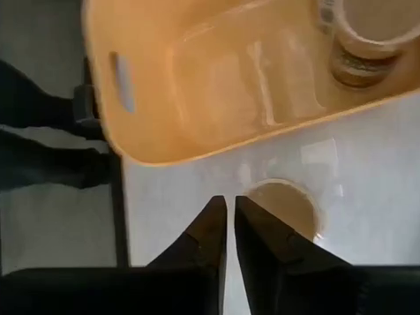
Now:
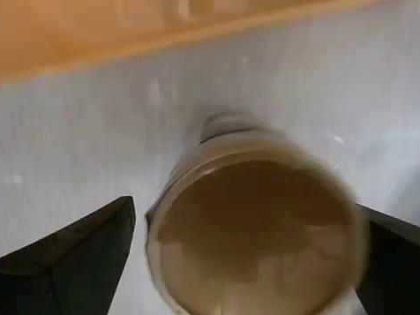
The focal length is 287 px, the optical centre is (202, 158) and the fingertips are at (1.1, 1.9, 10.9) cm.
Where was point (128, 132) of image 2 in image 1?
[226, 192]
